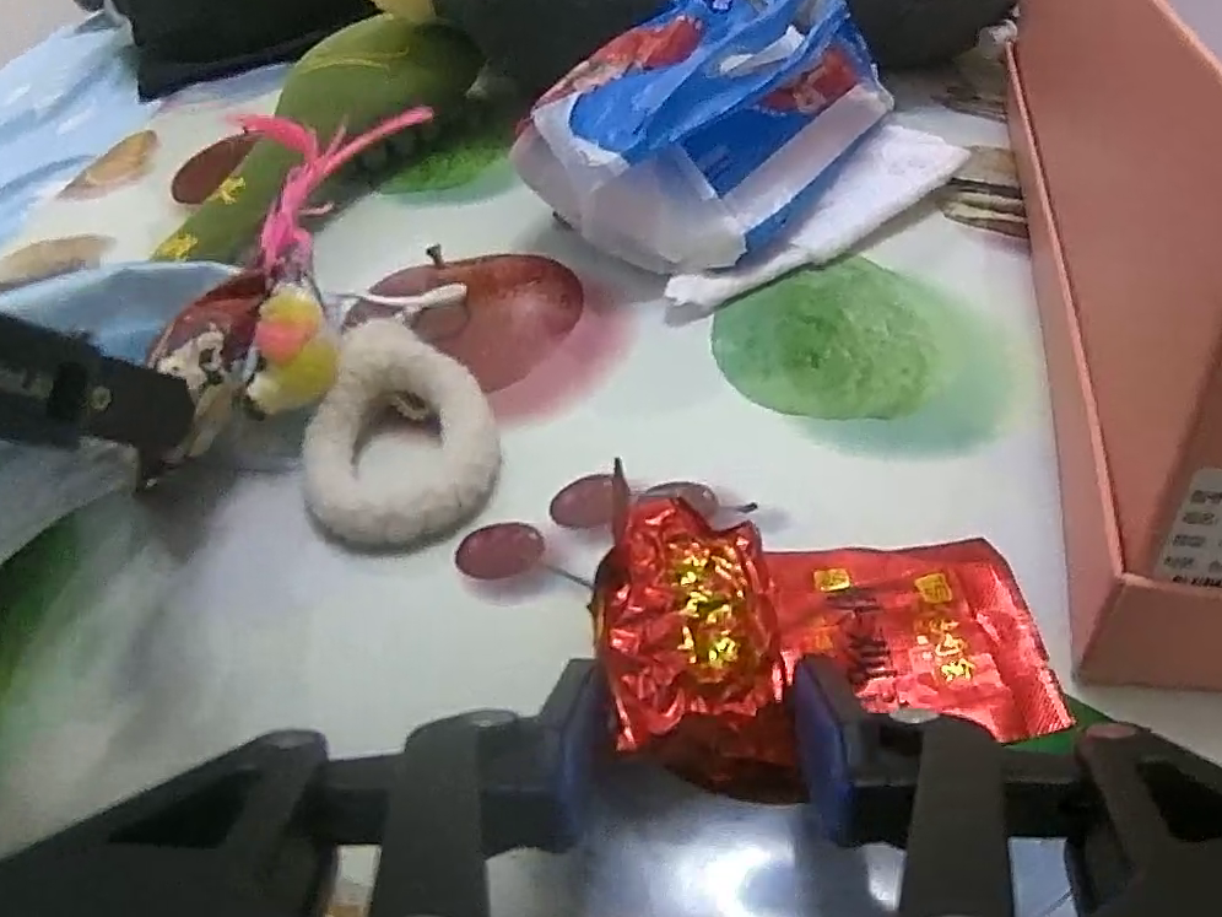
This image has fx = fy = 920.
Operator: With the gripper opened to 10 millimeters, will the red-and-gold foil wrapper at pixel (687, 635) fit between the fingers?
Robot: No.
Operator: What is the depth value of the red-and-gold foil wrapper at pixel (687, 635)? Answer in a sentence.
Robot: Along the camera's viewing axis, the red-and-gold foil wrapper at pixel (687, 635) is 146 millimeters out.
